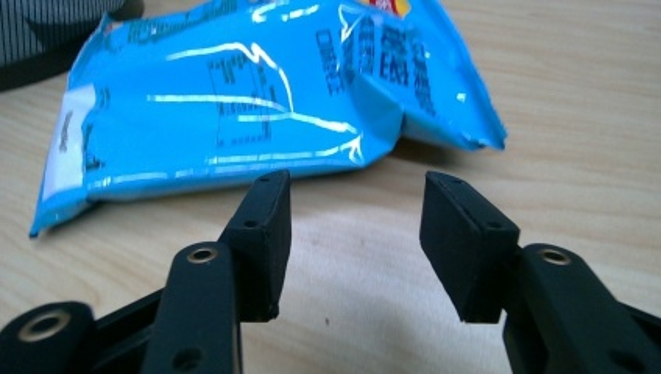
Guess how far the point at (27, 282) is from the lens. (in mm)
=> 155mm
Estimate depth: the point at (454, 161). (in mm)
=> 184mm
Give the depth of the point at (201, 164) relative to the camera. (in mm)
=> 164mm
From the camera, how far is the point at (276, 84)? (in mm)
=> 184mm
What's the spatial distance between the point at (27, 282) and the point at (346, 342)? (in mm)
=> 149mm
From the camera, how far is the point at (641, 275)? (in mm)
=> 142mm
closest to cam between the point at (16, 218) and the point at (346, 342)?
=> the point at (346, 342)
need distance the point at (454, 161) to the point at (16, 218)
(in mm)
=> 234mm
